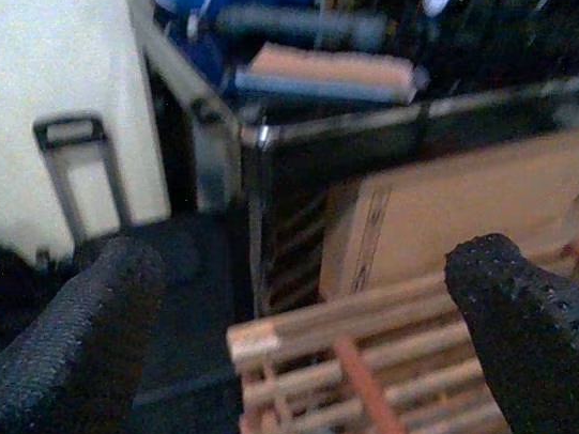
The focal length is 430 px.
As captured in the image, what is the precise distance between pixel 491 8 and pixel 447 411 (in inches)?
16.59

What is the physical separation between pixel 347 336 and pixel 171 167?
25.58 inches

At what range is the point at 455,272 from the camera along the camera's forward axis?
0.102 meters

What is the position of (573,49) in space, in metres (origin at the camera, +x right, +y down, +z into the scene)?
(0.329, -0.194, 0.512)

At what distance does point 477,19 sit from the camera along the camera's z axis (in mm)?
480

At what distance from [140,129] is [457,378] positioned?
81.3 cm

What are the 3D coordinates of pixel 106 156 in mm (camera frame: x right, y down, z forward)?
(-392, -129, 919)

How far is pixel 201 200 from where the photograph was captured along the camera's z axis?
1.077m

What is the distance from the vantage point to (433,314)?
476 mm

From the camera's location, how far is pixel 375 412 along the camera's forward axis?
0.352 m

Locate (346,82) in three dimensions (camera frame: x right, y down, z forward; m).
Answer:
(0.050, -0.118, 0.385)

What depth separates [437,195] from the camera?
0.488 meters

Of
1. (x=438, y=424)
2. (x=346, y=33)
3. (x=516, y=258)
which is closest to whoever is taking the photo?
(x=516, y=258)

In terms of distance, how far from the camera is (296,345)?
436mm

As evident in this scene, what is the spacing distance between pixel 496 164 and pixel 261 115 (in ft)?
0.972

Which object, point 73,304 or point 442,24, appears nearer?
point 73,304

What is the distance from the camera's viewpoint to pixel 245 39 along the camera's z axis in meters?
0.504

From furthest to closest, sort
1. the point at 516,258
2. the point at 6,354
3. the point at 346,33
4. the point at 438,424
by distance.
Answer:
1. the point at 346,33
2. the point at 438,424
3. the point at 516,258
4. the point at 6,354

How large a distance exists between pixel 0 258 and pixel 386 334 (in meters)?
0.778

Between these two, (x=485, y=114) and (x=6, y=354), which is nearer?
(x=6, y=354)

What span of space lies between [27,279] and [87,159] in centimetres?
28.0

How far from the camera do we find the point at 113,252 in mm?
89

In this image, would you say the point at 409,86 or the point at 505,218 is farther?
the point at 505,218
